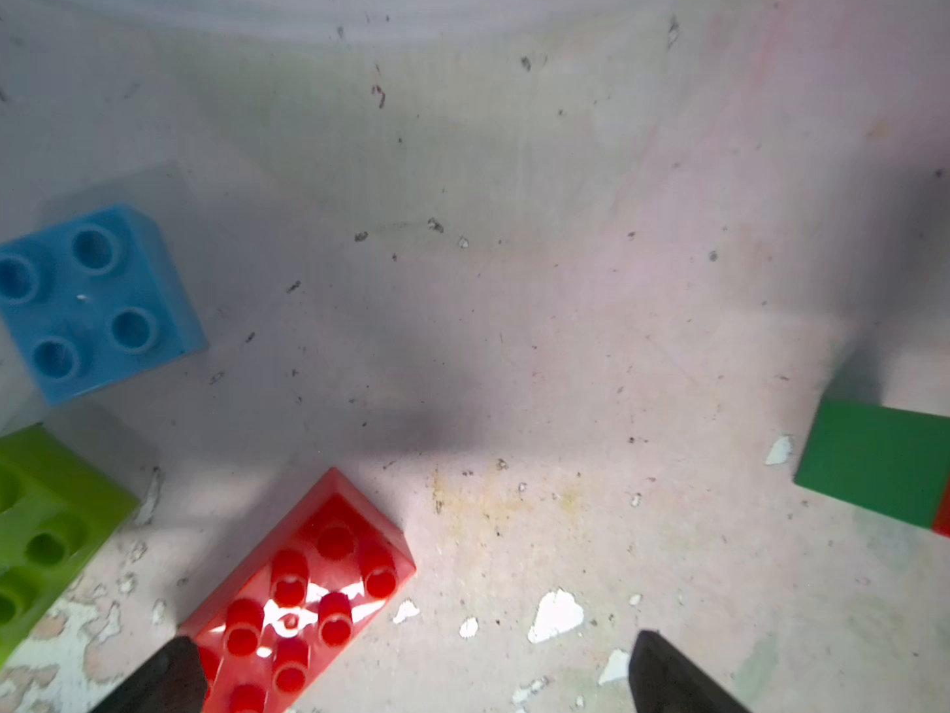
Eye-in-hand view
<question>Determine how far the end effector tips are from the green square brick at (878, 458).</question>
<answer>160 mm</answer>
